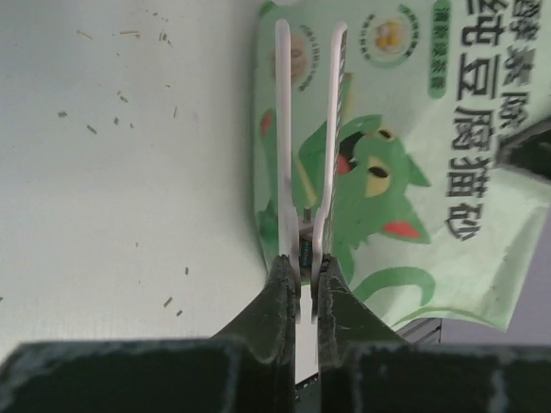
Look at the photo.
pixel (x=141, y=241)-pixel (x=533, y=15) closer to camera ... pixel (x=533, y=15)
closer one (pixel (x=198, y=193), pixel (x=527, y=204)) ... pixel (x=527, y=204)
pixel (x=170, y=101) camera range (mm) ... 302
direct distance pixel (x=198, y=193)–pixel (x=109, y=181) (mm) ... 71
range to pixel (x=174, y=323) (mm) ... 310
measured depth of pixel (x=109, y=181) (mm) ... 270
